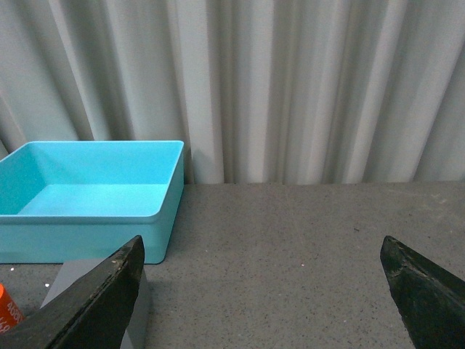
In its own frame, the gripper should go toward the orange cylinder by 253 mm to the left and 222 mm down.
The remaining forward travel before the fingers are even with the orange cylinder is 121 mm.
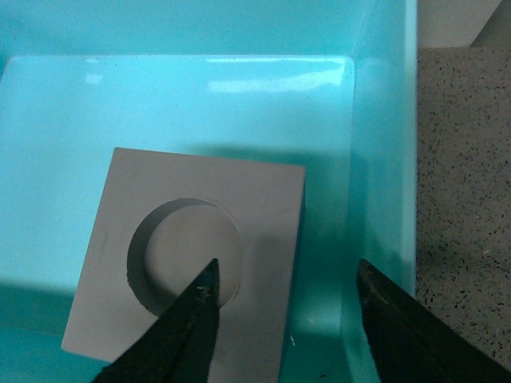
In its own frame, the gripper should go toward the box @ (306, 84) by 28 mm to the right and 24 mm up.
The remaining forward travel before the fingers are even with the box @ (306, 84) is 164 mm.
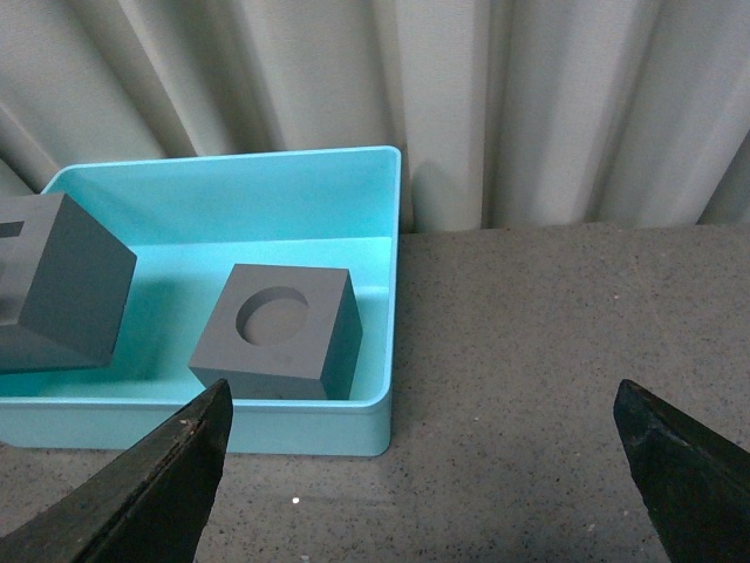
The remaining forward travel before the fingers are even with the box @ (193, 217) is 364 mm.
